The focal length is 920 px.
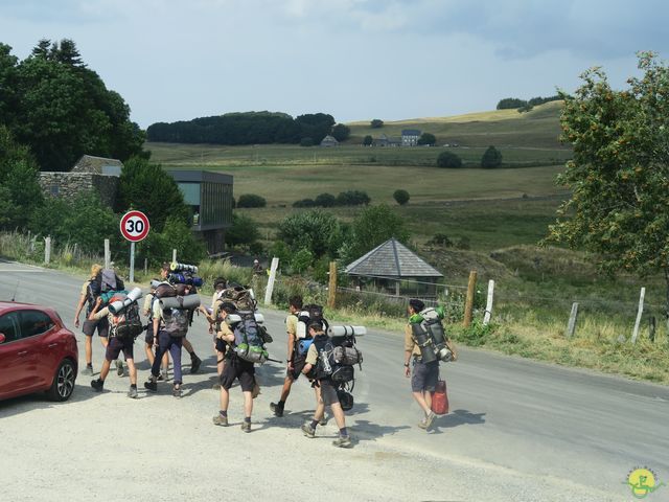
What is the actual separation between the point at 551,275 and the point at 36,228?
4619cm

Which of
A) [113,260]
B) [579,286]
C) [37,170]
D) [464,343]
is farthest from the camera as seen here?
[579,286]

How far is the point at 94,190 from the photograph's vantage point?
5247 cm

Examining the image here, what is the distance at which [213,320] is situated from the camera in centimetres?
1430

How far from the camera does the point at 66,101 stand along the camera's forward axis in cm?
7444

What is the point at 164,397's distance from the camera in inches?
565

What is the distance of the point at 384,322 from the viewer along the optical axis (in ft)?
87.2

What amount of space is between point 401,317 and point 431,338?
16.1m

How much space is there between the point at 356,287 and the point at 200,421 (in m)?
30.4

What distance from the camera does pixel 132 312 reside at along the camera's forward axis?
1402 centimetres

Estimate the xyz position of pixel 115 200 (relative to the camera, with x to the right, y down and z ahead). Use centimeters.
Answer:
(-1641, -380, 6931)

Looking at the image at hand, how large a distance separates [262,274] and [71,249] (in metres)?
8.76

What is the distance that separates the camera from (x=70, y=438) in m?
11.5

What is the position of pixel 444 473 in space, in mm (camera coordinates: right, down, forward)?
(1277, 2572, 10711)

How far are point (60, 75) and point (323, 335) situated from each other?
68.4 meters

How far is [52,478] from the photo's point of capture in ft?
31.8

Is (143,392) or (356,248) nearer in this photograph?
(143,392)

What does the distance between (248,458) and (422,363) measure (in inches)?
122

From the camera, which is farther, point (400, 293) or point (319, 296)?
point (400, 293)

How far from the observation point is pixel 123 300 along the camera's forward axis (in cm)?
1399

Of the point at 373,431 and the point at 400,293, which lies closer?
the point at 373,431

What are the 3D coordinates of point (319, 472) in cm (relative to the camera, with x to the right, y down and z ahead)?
(-17, 250, 1047)

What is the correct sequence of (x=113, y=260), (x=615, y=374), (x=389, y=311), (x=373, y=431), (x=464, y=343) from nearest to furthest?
(x=373, y=431)
(x=615, y=374)
(x=464, y=343)
(x=389, y=311)
(x=113, y=260)
